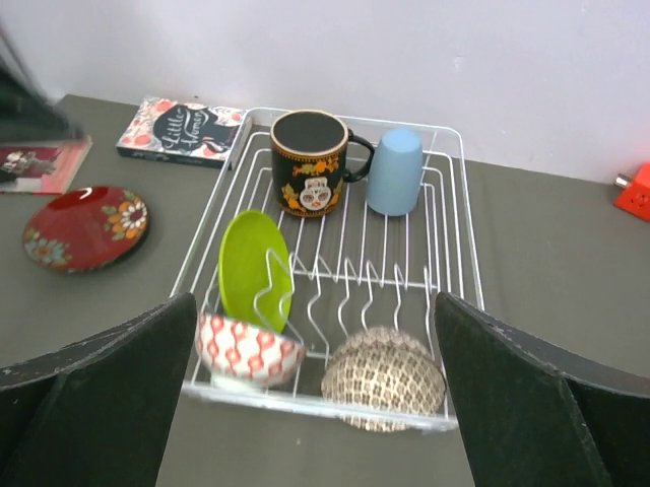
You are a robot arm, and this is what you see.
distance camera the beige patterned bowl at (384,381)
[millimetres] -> Approximately 346 millimetres
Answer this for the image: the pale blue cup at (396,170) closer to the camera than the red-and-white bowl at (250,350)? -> Nope
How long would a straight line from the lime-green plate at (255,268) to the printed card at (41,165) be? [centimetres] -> Approximately 45.5 centimetres
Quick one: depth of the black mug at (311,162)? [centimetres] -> Approximately 50.2 centimetres
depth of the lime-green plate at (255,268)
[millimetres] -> Approximately 440 millimetres
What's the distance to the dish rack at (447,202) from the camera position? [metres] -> Approximately 0.632 metres
